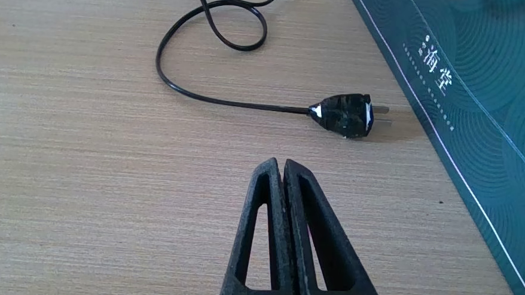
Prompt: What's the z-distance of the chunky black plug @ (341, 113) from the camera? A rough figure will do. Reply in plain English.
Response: Estimated at 0.26 m.

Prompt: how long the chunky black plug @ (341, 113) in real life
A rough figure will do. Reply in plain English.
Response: Looks like 0.04 m.

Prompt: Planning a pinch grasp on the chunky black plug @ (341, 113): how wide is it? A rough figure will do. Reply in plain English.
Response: Around 0.03 m across.

